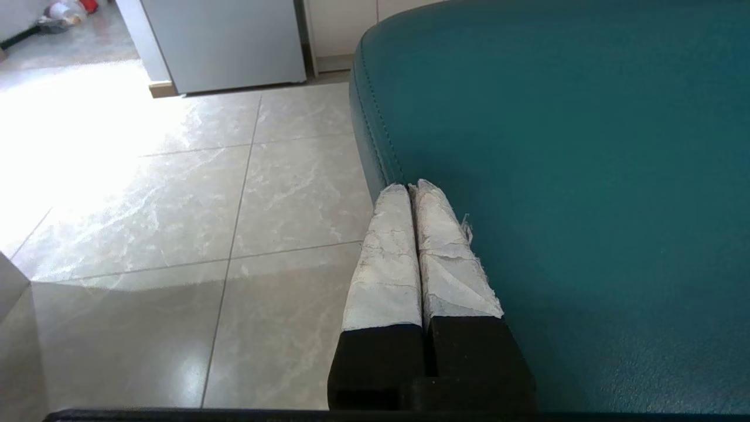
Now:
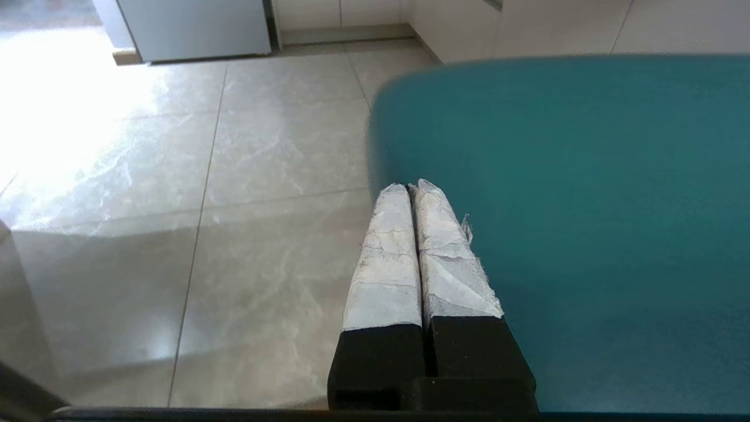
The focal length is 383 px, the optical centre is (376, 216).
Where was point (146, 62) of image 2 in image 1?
[181, 94]
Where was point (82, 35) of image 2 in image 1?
[122, 68]
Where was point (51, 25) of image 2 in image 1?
[95, 59]
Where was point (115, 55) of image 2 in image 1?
[151, 87]
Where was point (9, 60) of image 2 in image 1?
[54, 95]
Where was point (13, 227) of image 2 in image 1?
[33, 278]
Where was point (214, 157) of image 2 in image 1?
[244, 197]
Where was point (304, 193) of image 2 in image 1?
[342, 240]
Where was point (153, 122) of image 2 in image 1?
[184, 157]
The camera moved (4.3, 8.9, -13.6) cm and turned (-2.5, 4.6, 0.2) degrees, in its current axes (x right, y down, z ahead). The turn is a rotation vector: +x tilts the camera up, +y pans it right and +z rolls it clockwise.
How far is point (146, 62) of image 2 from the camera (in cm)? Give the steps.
Match in image 1: (181, 94)
Lens distortion: small
Corrected for the turn = (181, 94) rotated by (2.5, -4.6, -0.2) degrees = (137, 70)
Parallax in x = 137 - 146 = -9 px, too small to triangulate
Depth: about 182.1 cm
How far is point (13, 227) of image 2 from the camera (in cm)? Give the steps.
Match in image 1: (33, 278)
Lens distortion: small
Corrected for the turn = (33, 278) rotated by (2.5, -4.6, -0.2) degrees = (-24, 267)
Parallax in y = 267 - 227 = 40 px
Pixels from centre = 267 - 216 = 51 px
Depth = (focal length * move down - pixels from centre * move ahead) / parallax = (383 * 8.9 - 51 * (-13.6)) / 40 = (3408.7 - (-693.6)) / 40 = 4102.3 / 40 = 102.6 cm
